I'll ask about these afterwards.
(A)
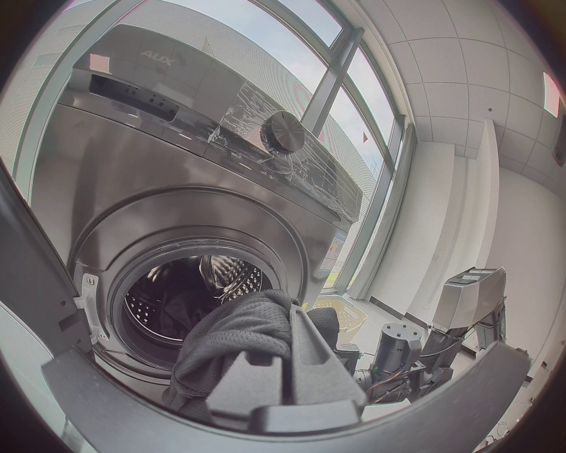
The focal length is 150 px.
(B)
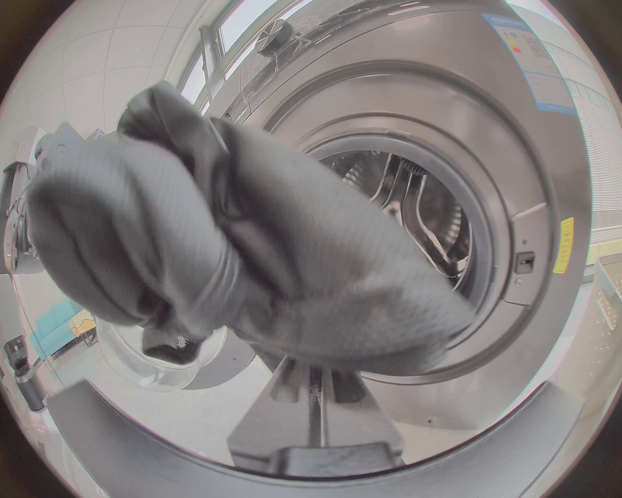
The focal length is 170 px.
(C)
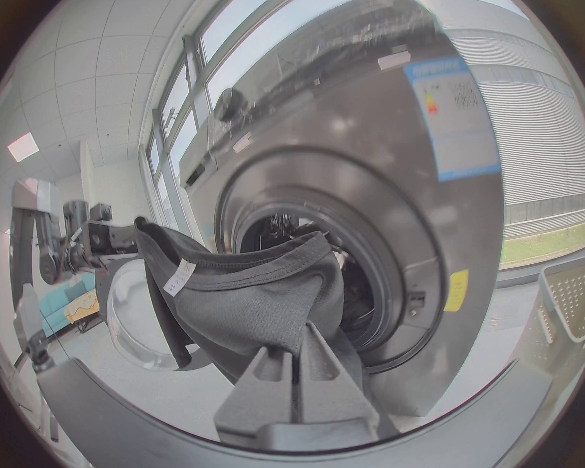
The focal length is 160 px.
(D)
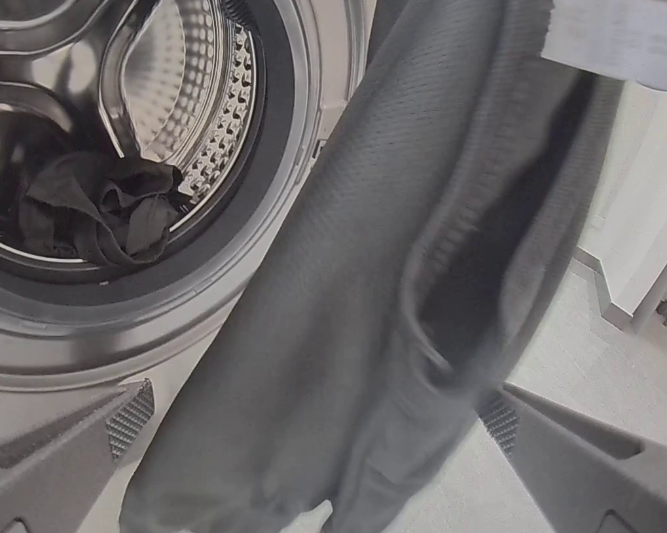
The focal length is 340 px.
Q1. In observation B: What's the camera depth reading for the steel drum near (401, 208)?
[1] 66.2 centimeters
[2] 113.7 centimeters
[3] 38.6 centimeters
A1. 3

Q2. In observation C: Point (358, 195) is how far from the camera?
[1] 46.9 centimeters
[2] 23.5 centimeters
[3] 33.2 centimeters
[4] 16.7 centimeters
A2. 4

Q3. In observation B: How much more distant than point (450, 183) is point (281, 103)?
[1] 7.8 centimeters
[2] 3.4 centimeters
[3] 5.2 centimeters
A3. 3

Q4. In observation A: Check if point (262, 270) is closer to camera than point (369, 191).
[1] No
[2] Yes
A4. 2

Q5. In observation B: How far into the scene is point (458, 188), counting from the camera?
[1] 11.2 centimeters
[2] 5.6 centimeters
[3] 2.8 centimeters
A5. 1

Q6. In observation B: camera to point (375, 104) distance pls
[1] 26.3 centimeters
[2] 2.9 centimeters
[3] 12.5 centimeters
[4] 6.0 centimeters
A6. 3

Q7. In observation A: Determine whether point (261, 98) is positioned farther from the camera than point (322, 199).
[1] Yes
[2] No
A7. 2

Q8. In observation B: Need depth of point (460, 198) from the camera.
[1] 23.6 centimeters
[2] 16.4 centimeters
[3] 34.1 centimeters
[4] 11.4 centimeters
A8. 4

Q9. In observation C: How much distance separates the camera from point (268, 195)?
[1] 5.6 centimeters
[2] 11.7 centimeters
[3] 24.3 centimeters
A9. 3

